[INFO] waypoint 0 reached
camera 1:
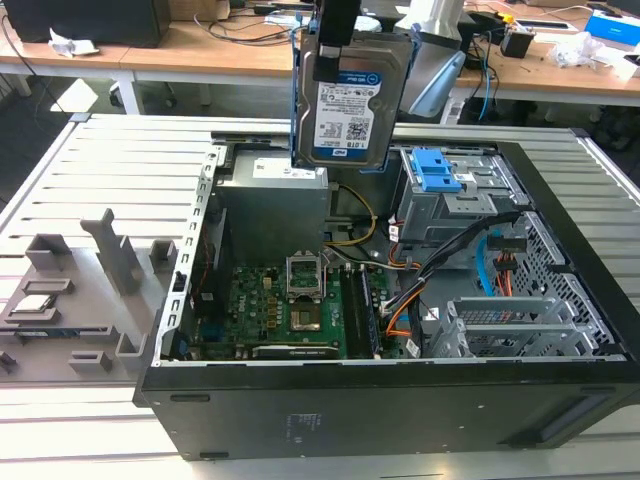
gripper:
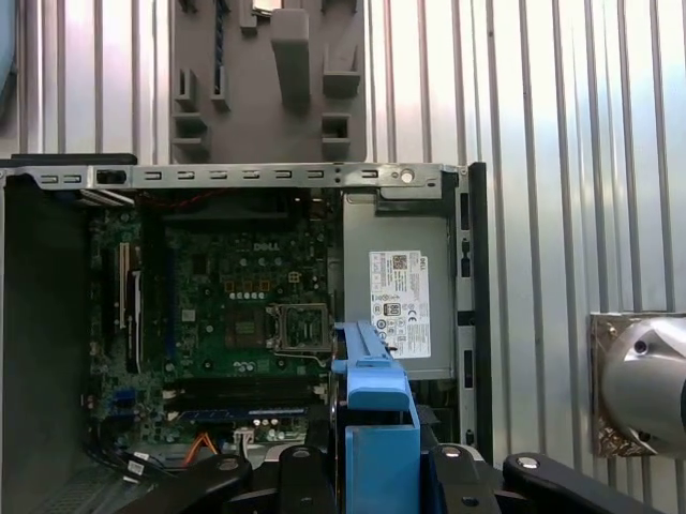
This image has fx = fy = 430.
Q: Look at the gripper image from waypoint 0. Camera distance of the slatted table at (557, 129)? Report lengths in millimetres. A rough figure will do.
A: 487
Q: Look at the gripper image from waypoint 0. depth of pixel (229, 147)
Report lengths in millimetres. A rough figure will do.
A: 457
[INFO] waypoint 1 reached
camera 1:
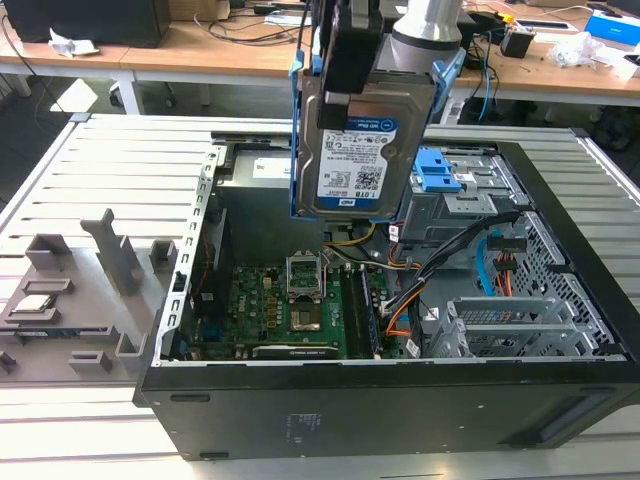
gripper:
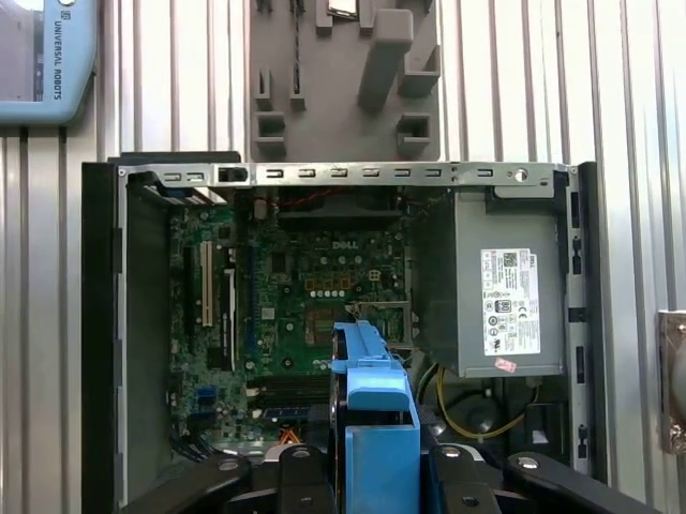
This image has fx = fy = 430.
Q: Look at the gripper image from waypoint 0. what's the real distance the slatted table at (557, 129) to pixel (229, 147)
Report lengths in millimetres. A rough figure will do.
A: 373
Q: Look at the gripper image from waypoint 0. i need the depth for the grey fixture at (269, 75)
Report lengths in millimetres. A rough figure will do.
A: 462
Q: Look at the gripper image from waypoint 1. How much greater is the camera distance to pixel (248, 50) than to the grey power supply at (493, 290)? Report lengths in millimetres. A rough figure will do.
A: 158
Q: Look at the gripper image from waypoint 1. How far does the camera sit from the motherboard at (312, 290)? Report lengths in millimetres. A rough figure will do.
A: 435
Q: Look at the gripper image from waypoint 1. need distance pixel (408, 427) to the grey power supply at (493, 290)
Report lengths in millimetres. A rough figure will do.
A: 212
